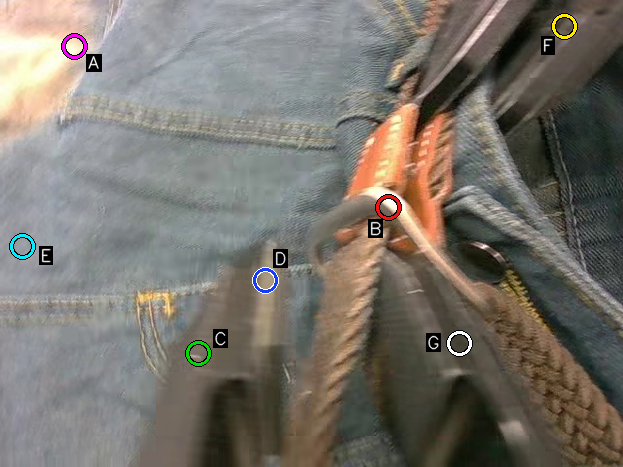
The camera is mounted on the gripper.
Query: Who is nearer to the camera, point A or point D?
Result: point D
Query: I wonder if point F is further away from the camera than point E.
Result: No
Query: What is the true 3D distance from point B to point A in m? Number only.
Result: 0.182
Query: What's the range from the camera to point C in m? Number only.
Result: 0.060
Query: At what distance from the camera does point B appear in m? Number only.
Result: 0.086
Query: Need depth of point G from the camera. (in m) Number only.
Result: 0.062
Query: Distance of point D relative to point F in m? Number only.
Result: 0.093
